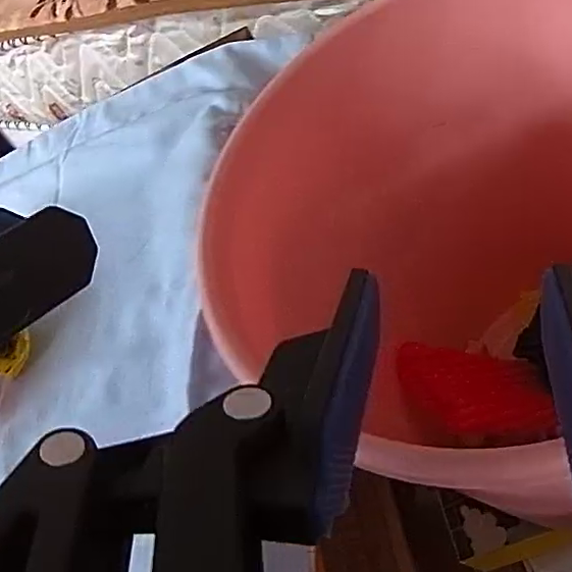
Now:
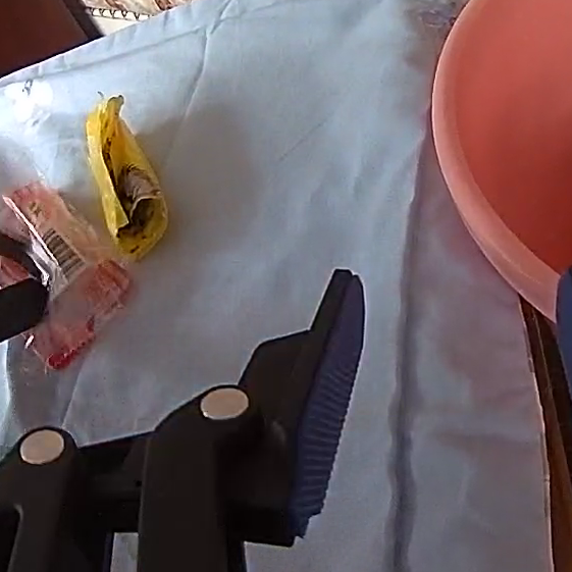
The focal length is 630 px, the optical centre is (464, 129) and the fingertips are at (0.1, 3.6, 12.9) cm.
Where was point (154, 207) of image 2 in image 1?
[19, 332]
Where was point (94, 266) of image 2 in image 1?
out of view
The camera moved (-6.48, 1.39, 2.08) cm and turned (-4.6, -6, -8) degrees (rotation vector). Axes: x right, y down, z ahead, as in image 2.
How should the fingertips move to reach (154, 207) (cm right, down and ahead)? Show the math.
Same point in image 1: (19, 332)
Lens distortion: too large to triangulate
Depth by eye ~ 23.3 cm
Right of the camera ~ -12.6 cm
Down from the camera ~ 3.2 cm
From the fingertips = (right, down, depth) - fingertips = (-12.6, 3.2, 23.3) - (0.1, 3.6, 12.9) = (-12.7, -0.4, 10.4) cm
If I closed now, would that point be between the fingertips? no
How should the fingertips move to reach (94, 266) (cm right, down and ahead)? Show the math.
Same point in image 1: out of view, so can't triangulate
Depth by eye ~ 21.5 cm
Right of the camera ~ -14.7 cm
Down from the camera ~ 5.5 cm
From the fingertips = (right, down, depth) - fingertips = (-14.7, 5.5, 21.5) - (0.1, 3.6, 12.9) = (-14.8, 1.9, 8.6) cm
If I closed now, would that point be between the fingertips? no
